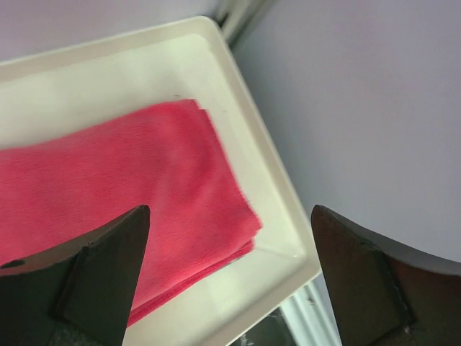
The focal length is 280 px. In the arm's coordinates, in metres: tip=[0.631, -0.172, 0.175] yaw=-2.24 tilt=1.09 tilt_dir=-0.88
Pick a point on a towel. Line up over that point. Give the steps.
Towel: at (157, 156)
Going straight down, the gripper lands at: (189, 218)
Gap right in the picture ≈ -0.028 m
Gap up in the picture ≈ 0.053 m
Picture right, in the arm's axes = (cos(yaw), sin(yaw)) = (cos(-2.24), sin(-2.24)) = (-0.620, -0.784)
Picture up, in the arm's axes = (-sin(yaw), cos(yaw)) = (0.784, -0.620)
Move = gap right × picture right + gap up × picture up = -0.028 × (-0.620, -0.784) + 0.053 × (0.784, -0.620) = (0.059, -0.011) m
New position = tip + move = (0.631, -0.172) + (0.059, -0.011) = (0.690, -0.183) m
Length of the move = √(0.059² + (-0.011)²) = 0.060 m
Lined up already (within 0.02 m)? 0.060 ≥ 0.02, so no
